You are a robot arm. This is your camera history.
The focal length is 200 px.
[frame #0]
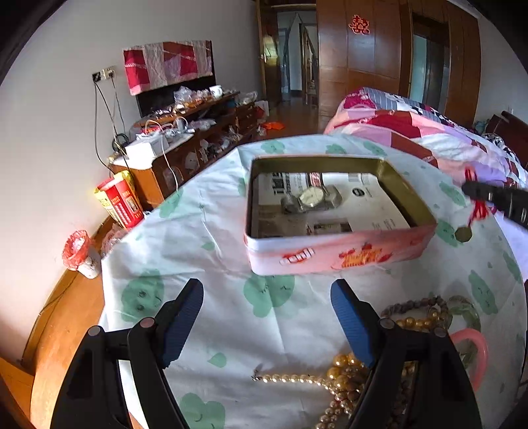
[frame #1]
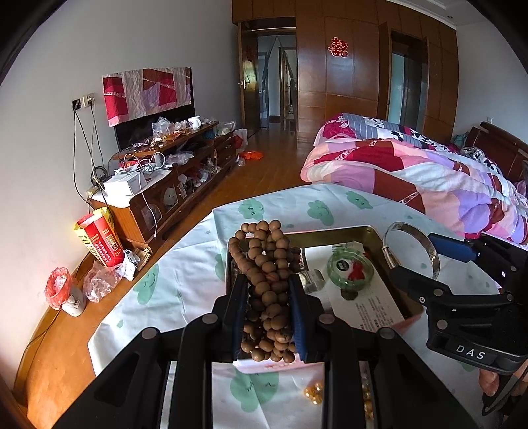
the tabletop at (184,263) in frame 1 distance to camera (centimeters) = 26.2
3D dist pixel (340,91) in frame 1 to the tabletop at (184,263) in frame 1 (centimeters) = 309.2
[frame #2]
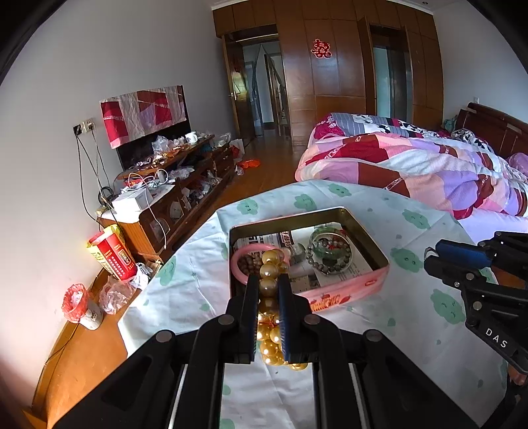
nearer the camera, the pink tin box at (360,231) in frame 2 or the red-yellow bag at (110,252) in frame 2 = pink tin box
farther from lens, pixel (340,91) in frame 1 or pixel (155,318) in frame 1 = pixel (340,91) in frame 1
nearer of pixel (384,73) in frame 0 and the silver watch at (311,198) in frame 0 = silver watch at (311,198) in frame 0
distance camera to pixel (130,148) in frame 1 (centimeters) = 108.5
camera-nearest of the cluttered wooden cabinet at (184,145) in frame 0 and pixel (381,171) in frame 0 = pixel (381,171) in frame 0
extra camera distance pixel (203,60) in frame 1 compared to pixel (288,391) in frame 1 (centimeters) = 146.2
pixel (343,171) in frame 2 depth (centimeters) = 65.3
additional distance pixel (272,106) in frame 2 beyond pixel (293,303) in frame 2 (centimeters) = 400.9
